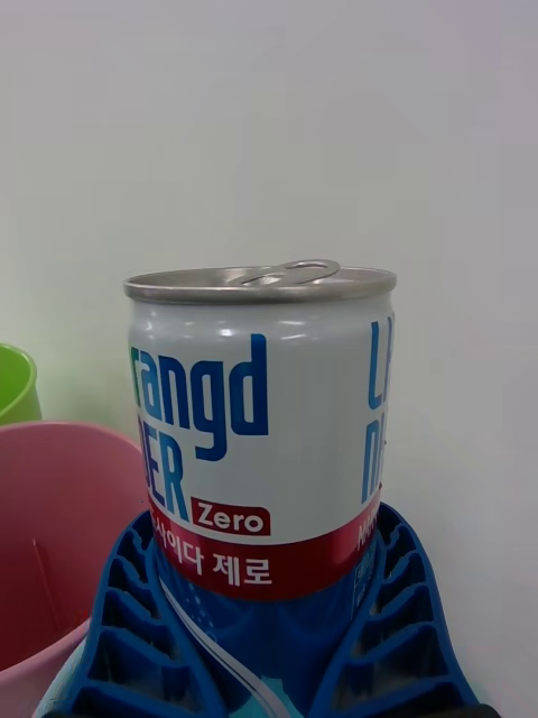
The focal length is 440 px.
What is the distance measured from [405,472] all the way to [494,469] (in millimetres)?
54

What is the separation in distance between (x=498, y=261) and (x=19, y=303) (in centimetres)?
43.2

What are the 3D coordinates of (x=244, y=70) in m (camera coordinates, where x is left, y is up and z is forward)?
(0.011, 0.172, 0.256)

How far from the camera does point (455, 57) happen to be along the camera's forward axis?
0.208 m

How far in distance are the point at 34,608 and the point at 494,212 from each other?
419 millimetres

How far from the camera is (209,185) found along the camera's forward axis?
29.3 cm

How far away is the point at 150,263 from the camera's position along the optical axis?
0.339 m

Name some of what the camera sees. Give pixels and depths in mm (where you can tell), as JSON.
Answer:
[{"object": "green bin", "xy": [15, 383]}, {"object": "pink bin", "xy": [52, 539], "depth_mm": 329}]

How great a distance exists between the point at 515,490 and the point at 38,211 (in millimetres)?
423

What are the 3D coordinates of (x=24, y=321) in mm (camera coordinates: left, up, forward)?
(249, 43, 454)

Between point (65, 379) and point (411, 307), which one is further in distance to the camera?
point (65, 379)

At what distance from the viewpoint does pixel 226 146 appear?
0.278 meters

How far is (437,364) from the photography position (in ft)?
0.853

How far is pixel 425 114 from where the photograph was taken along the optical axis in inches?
8.69

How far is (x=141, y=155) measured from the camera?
311mm

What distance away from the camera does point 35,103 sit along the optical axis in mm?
343

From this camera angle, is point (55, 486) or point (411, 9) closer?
point (411, 9)

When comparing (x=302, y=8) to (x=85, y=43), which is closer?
(x=302, y=8)
